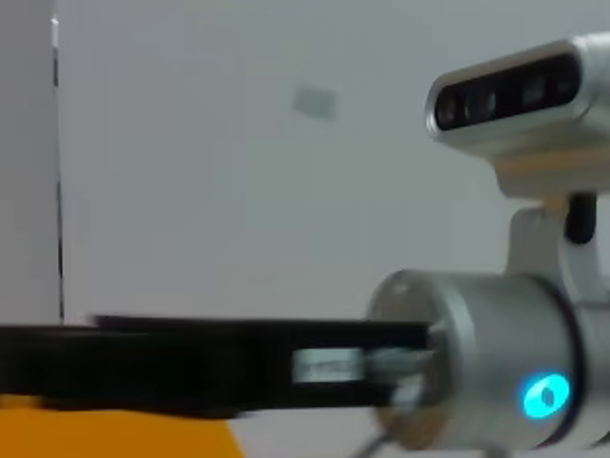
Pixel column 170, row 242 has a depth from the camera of 829 millimetres.
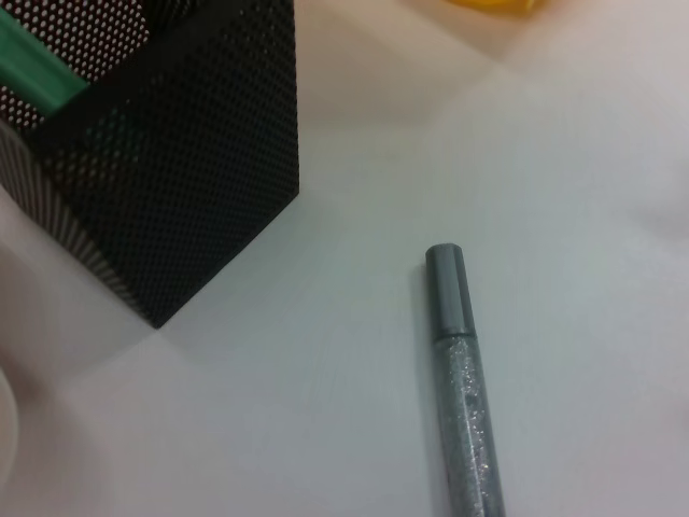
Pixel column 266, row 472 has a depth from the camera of 193 millimetres.
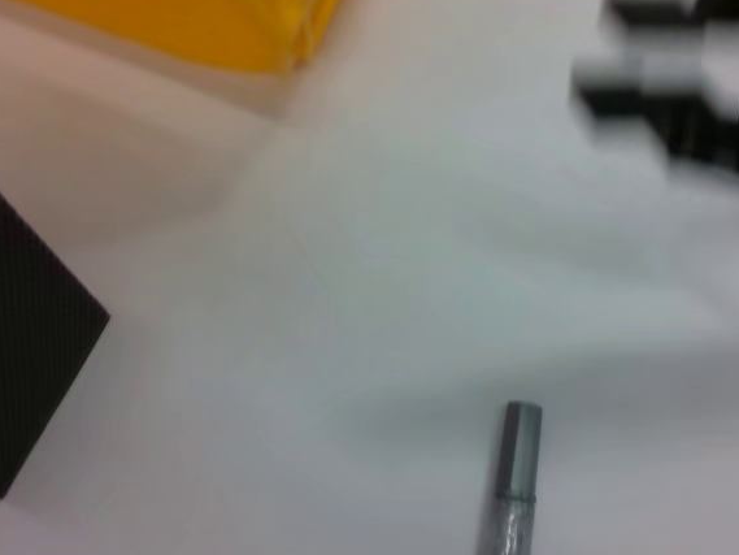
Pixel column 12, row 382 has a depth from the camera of 226 millimetres.
